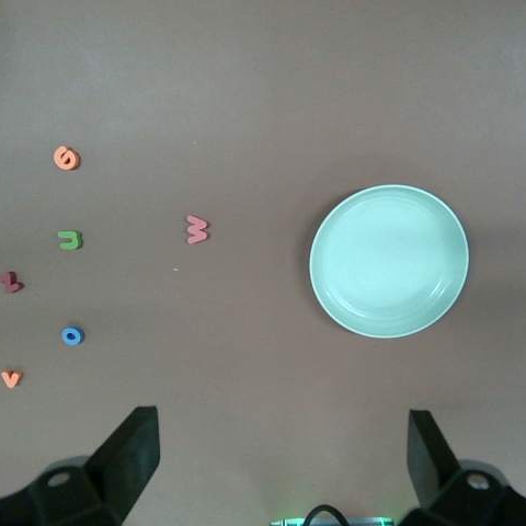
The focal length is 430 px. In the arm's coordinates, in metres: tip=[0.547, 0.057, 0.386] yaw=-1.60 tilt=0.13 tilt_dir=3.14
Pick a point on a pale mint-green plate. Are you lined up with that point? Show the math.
Pale mint-green plate: pixel (389, 254)
Where the gripper would land: (302, 236)
Error right in the picture ≈ 0.112 m
Error up in the picture ≈ -0.024 m
Picture right, in the arm's axes = (cos(yaw), sin(yaw)) = (cos(-1.60), sin(-1.60)) = (-0.029, -1.000)
Picture up, in the arm's axes = (-sin(yaw), cos(yaw)) = (1.000, -0.029)
Move = error right × picture right + error up × picture up = 0.112 × (-0.029, -1.000) + (-0.024) × (1.000, -0.029) = (-0.027, -0.111) m
Goal = tip + move = (0.547, 0.057) + (-0.027, -0.111) = (0.520, -0.054) m
Length of the move = √((-0.027)² + (-0.111)²) = 0.114 m
Lined up (within 0.02 m)? 0.114 ≥ 0.02, so no
